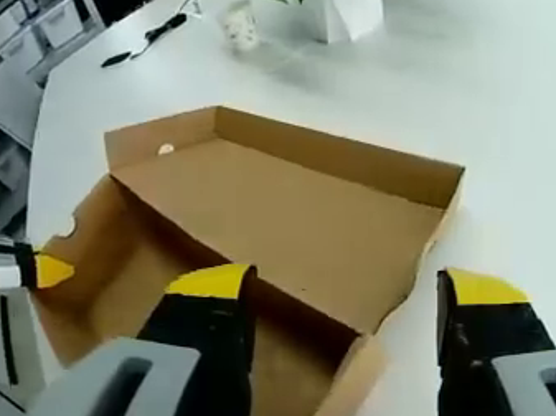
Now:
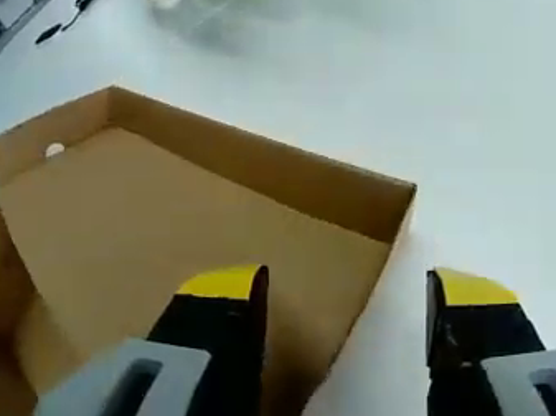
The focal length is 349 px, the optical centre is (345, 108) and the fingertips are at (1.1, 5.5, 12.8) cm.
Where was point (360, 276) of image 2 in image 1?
[417, 239]
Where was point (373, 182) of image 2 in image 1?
[429, 165]
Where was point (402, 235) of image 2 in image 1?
[456, 200]
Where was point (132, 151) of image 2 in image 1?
[235, 156]
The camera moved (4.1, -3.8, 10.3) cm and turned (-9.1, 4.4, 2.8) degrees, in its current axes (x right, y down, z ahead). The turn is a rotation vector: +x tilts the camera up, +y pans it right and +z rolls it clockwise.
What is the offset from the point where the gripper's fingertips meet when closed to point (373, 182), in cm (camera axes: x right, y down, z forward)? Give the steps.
Match in image 1: (429, 165)
Lens distortion: small
Corrected for the turn = (429, 165) rotated by (9.1, -4.4, -2.8) degrees = (401, 105)
Parallax in y = 105 − 182 = -77 px
Pixels from centre = 105 − 108 = -3 px
Depth = (focal length × move down − pixels from centre × move ahead) ÷ parallax = (349 × (-3.8) − (-3) × 10.3) ÷ (-77) = (-1326.2 − (-30.9)) ÷ (-77) = -1295.3 ÷ (-77) = 16.8 cm
Right of the camera = (x − centre x) × depth ÷ focal length = (373 − 345) × 16.8 ÷ 349 = 1.3 cm
Down from the camera = (y − centre y) × depth ÷ focal length = (182 − 108) × 16.8 ÷ 349 = 3.6 cm
Offset = (right, down, depth) − fingertips = (1.3, 3.6, 16.8) − (1.1, 5.5, 12.8) = (0.2, -1.9, 4.0) cm
Between the fingers? no
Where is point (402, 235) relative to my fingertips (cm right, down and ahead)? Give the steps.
Match in image 1: (456, 200)
Lens distortion: small
Corrected for the turn = (456, 200) rotated by (9.1, -4.4, -2.8) degrees = (427, 137)
Parallax in y = 137 − 235 = -98 px
Pixels from centre = 137 − 108 = 29 px
Depth = (focal length × move down − pixels from centre × move ahead) ÷ parallax = (349 × (-3.8) − 29 × 10.3) ÷ (-98) = (-1326.2 − 298.7) ÷ (-98) = -1624.9 ÷ (-98) = 16.6 cm
Right of the camera ≈ 2.9 cm
Down from the camera ≈ 6.4 cm
Offset = (right, down, depth) − fingertips = (2.9, 6.4, 16.6) − (1.1, 5.5, 12.8) = (1.8, 0.9, 3.8) cm
Between the fingers? no
